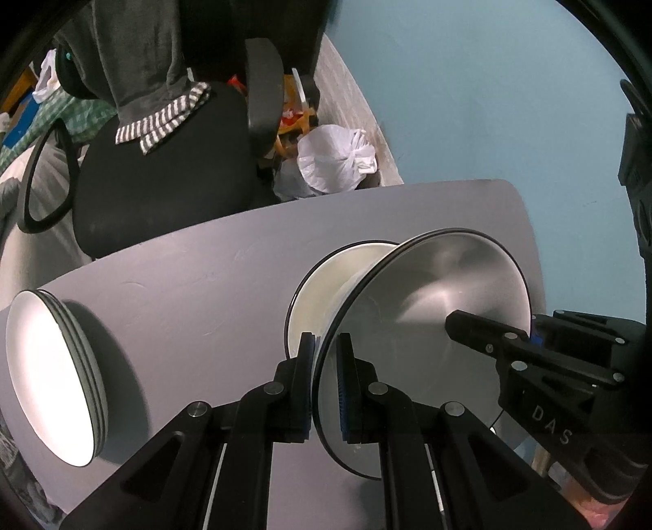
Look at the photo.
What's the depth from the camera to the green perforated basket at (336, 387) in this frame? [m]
Not in view.

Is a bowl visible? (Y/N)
Y.

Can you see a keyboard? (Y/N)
N.

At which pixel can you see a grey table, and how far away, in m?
(196, 294), 0.180 metres

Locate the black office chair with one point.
(171, 171)

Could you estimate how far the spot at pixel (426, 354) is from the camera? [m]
0.142

